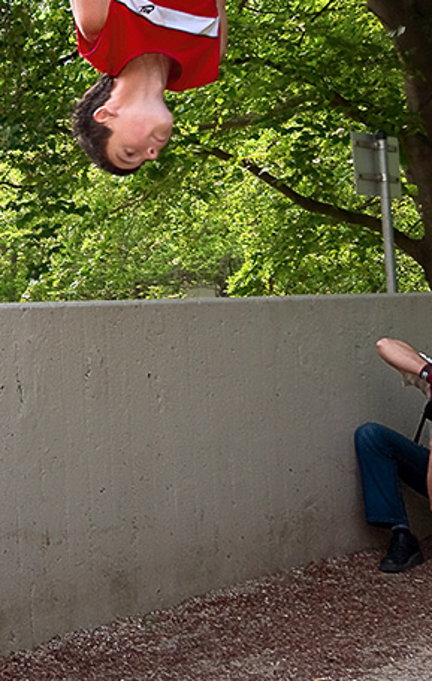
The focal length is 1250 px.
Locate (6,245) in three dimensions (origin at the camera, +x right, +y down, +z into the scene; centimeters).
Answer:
(-239, -108, 1415)

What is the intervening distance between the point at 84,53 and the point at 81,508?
7.10 ft

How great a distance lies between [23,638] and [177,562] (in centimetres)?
81

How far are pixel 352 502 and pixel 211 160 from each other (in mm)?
5652

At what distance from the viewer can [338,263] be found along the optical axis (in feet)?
44.7

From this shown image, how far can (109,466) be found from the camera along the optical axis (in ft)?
15.7

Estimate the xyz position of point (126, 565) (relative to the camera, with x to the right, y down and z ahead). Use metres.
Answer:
(-0.34, 0.84, 4.84)

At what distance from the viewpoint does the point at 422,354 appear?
19.8 feet

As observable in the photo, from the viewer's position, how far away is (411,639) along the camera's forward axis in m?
4.72

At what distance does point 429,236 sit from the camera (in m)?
8.27

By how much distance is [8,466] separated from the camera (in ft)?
14.4

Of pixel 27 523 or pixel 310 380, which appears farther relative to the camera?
pixel 310 380

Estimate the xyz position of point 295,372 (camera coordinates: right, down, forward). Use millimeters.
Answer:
(349, 138, 5611)

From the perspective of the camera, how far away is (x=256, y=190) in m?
13.8

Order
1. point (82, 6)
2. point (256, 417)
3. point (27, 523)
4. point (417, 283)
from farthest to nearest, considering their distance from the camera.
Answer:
1. point (417, 283)
2. point (256, 417)
3. point (27, 523)
4. point (82, 6)

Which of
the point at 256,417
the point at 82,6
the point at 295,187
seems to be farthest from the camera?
the point at 295,187

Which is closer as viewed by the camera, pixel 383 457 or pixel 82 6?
pixel 82 6

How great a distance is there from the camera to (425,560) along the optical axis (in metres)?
5.85

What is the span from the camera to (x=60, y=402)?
4603 mm

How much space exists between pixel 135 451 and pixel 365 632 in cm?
108

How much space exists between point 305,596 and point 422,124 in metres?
3.91

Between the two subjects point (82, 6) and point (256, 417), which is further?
point (256, 417)

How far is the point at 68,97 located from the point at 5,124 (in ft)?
2.25
